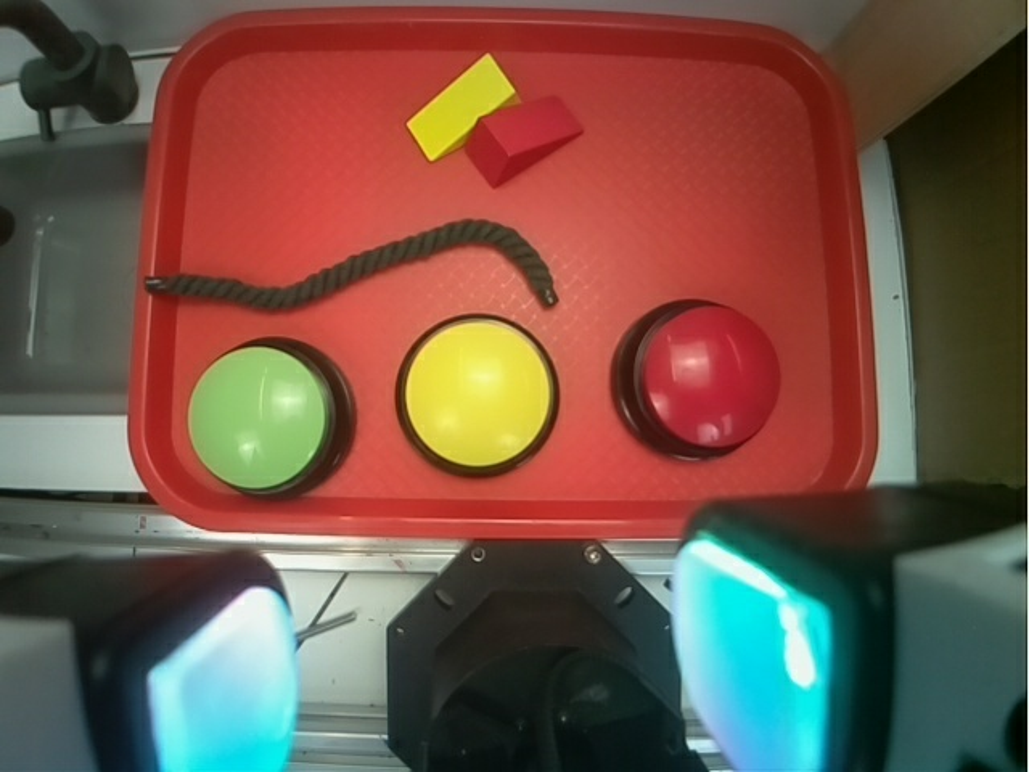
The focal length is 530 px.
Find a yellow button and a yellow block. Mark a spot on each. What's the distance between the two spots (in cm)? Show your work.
Yellow button: pixel (478, 396), depth ≈ 26.1 cm
Yellow block: pixel (459, 108), depth ≈ 29.5 cm
Difference in the image plane ≈ 16.3 cm
Depth difference = 29.5 − 26.1 = 3.4 cm
Total distance = √(difference in the image plane² + depth difference²) = √(16.3² + 3.4²) = 16.7 cm
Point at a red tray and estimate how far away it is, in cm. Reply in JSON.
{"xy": [724, 147], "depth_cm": 31.1}
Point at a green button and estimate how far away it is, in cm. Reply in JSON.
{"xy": [262, 418], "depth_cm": 25.9}
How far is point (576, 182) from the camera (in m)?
0.307
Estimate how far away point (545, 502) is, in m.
0.293
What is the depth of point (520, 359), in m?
0.263
